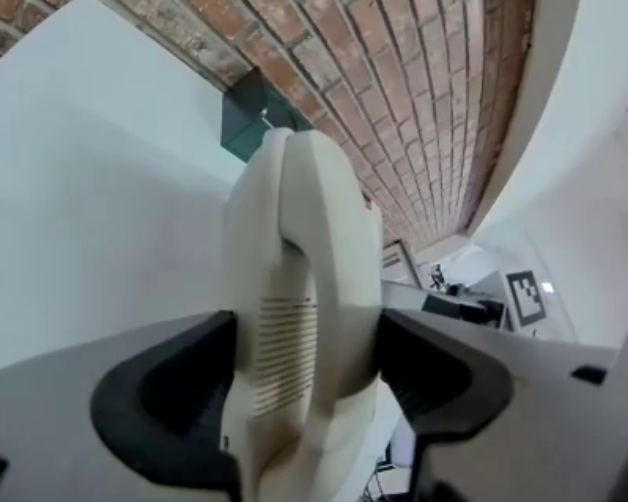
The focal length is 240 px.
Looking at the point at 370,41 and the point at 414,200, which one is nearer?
the point at 370,41

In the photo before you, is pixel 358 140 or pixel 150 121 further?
pixel 358 140

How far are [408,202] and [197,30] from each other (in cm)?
113.0

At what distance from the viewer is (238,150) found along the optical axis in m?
0.29

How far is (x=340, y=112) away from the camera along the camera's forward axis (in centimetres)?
46.1

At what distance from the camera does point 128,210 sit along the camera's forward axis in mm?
156

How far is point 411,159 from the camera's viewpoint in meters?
0.75

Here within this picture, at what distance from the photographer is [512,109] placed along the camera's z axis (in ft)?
2.07

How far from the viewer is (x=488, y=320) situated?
0.19 meters

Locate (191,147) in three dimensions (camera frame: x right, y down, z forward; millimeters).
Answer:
(-141, -113, 233)

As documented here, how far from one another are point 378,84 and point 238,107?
1.048 feet

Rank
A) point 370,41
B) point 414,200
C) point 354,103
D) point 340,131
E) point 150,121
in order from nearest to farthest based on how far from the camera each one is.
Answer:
point 150,121 → point 370,41 → point 354,103 → point 340,131 → point 414,200

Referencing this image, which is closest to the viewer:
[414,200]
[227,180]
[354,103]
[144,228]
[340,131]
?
[144,228]

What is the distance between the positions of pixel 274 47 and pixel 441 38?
353 mm

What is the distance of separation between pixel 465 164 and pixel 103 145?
1.23m

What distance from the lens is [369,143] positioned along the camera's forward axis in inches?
23.66

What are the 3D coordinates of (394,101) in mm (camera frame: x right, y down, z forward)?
(196, -347, 474)

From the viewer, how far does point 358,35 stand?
296mm

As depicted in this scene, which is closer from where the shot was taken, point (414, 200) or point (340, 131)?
point (340, 131)

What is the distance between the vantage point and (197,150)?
0.24 metres

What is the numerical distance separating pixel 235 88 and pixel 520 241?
402.7 cm

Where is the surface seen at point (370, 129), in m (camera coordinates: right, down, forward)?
(0.149, -0.306, 0.546)

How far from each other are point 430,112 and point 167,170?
0.66 m
